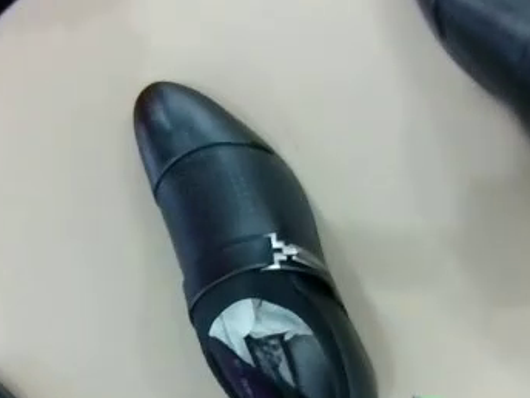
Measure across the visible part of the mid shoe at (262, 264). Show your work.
Physical size ≈ 8.7 cm
Edge pixels: (185, 294), (319, 243)
Apparent size = √((319 - 185)² + (294 - 243)²) = 143 px
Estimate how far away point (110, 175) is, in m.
0.42
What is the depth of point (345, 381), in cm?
30.3
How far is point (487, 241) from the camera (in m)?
0.35
